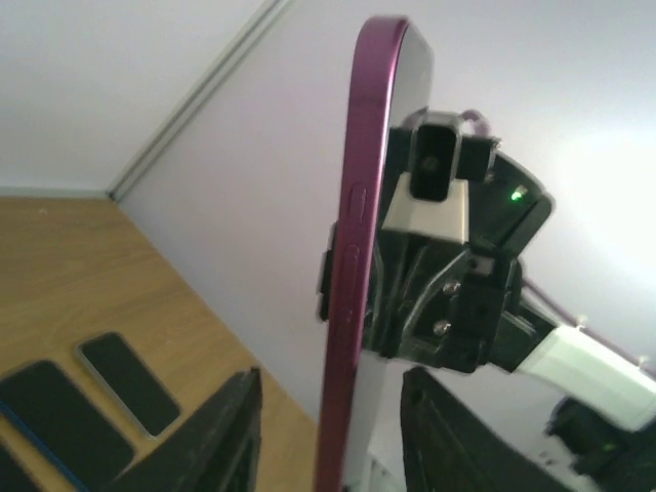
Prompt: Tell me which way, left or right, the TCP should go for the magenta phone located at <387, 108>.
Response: To bring the tool in line with the magenta phone located at <387, 108>, nudge it right.

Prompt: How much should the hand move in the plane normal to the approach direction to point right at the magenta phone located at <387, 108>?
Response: To line the gripper up with the magenta phone located at <387, 108> in its own frame, it should move 0.012 m to the right and 0.063 m up.

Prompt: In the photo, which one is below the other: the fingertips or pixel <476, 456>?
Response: Pixel <476, 456> appears below the fingertips in the photo.

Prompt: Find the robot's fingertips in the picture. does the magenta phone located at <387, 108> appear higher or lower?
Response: In the picture, the magenta phone located at <387, 108> appears higher than the robot's fingertips.

